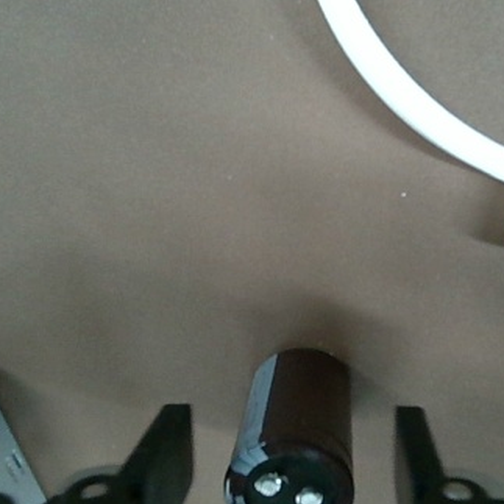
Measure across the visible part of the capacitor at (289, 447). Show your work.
Physical span ≈ 2.6 cm
Opposite edges: (236, 447), (350, 447)
Span in pixels = 350 - 236 = 114 px
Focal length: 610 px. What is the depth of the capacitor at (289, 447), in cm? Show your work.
Distance from the camera = focal length * physical span / span in pixels = 610 * 2.6 / 114 = 13.9 cm
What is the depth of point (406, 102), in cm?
13.7
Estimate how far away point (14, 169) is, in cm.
16.4
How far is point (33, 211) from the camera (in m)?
0.167
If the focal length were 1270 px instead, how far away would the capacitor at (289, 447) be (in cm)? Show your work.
Distance from the camera = focal length * physical span / span in pixels = 1270 * 2.6 / 114 = 29.0 cm
